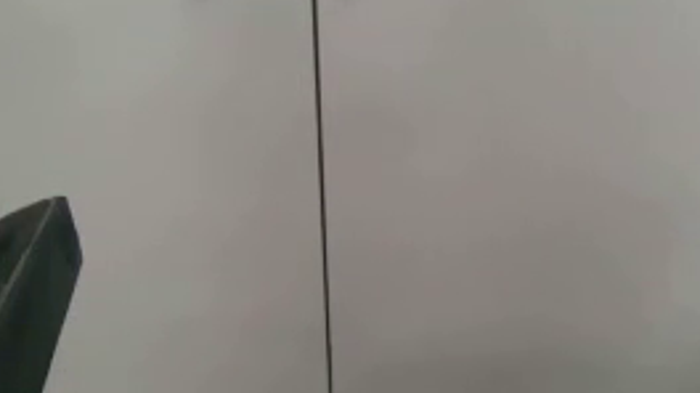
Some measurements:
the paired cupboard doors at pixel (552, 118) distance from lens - 19 in.
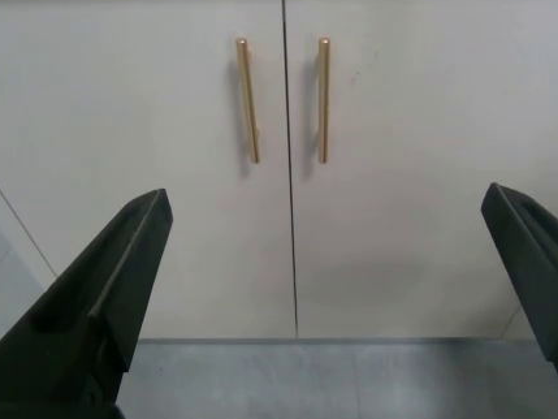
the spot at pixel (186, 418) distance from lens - 31 in.
